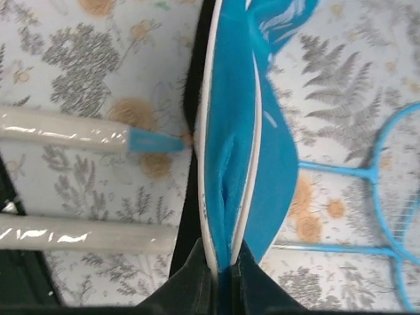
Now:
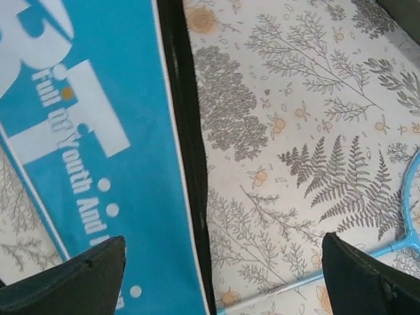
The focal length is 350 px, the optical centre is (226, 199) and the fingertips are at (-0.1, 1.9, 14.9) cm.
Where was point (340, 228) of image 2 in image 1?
[321, 132]
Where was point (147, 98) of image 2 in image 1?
out of view
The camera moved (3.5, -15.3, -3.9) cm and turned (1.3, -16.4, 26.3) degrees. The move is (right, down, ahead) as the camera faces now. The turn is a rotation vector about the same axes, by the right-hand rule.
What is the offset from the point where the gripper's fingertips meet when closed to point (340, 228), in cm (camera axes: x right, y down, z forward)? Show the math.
Match in image 1: (321, 132)
Lens distortion: small
With the camera's turn undone = (321, 132) rotated by (-1.3, 16.4, -26.3) degrees = (391, 70)
Parallax in y = 70 - 228 = -158 px
Pixels from centre = 70 - 199 = -129 px
Depth = (focal length * move down - pixels from centre * move ahead) / parallax = (350 * (-15.3) - (-129) * (-3.9)) / (-158) = (-5355 - 503.1) / (-158) = -5858.1 / (-158) = 37.1 cm
Right of the camera = (x - centre x) * depth / focal length = (340 - 226) * 37.1 / 350 = 12.1 cm
Down from the camera = (y - centre y) * depth / focal length = (228 - 199) * 37.1 / 350 = 3.1 cm
From the fingertips = (right, down, depth) - fingertips = (12.1, 3.1, 37.1) - (-0.1, 1.9, 14.9) = (12.2, 1.2, 22.2) cm
Would closing now pinch that exact spot? no
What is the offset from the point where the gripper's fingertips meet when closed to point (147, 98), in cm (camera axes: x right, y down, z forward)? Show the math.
Match in image 1: out of view, so can't triangulate
Depth ~ 30.2 cm
Right of the camera = (x - centre x) * depth / focal length = (147 - 226) * 30.2 / 350 = -6.8 cm
Down from the camera = (y - centre y) * depth / focal length = (98 - 199) * 30.2 / 350 = -8.7 cm
From the fingertips = (right, down, depth) - fingertips = (-6.8, -8.7, 30.2) - (-0.1, 1.9, 14.9) = (-6.7, -10.6, 15.3) cm
Would closing now pinch that exact spot? no
